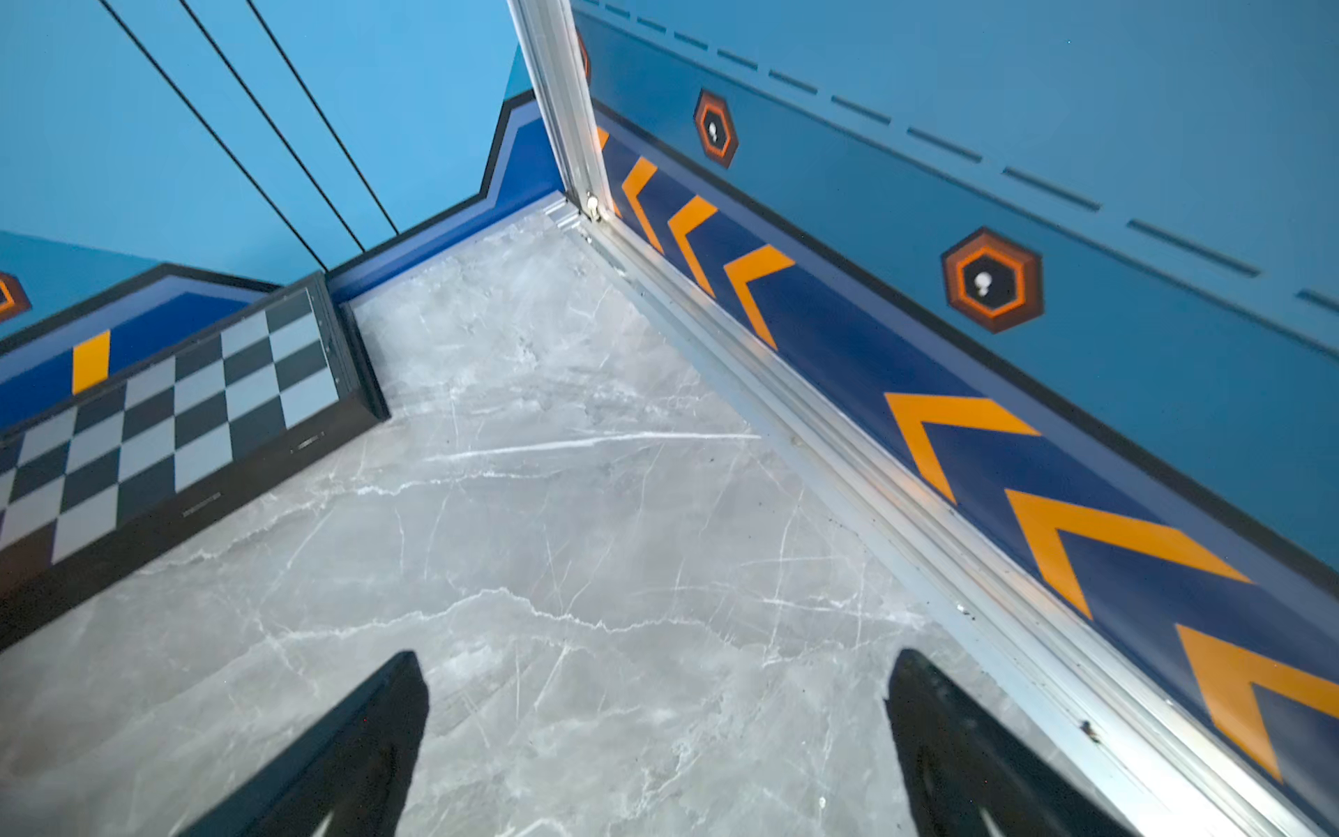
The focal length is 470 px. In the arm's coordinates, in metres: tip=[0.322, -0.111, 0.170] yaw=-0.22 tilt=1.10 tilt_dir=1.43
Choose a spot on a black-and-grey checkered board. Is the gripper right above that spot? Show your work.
Black-and-grey checkered board: pixel (109, 457)
Going straight down, the gripper lands at: (706, 734)
Error right in the image ≈ -0.402 m
Error up in the image ≈ 0.146 m
Image right, in the arm's axes = (cos(yaw), sin(yaw)) = (cos(-0.22), sin(-0.22)) = (0.976, -0.218)
Image up, in the arm's axes = (-sin(yaw), cos(yaw)) = (0.218, 0.976)
Move = error right × image right + error up × image up = -0.402 × (0.976, -0.218) + 0.146 × (0.218, 0.976) = (-0.361, 0.230) m
Target = tip + move = (0.322, -0.111) + (-0.361, 0.230) = (-0.039, 0.119) m
Distance to move = √((-0.361)² + 0.230²) = 0.428 m
Lined up (within 0.02 m)? 0.428 ≥ 0.02, so no
